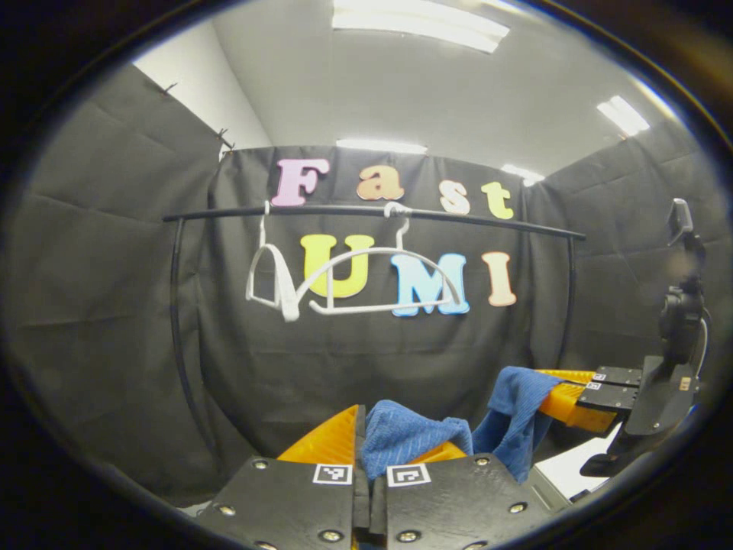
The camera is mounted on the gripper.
How big is the depth gap between the surface at (212, 145) and the black rail near (371, 211)?
1.9 feet.
What depth would a depth sensor at the camera report for the surface at (267, 117)?
6.7 feet.
the camera and the surface at (480, 137) less than 10 feet apart?
Yep.
What's the depth of the surface at (485, 114) in this frame?
5.7 feet.
How far back from the lens is the surface at (431, 130)?
7.2 feet.
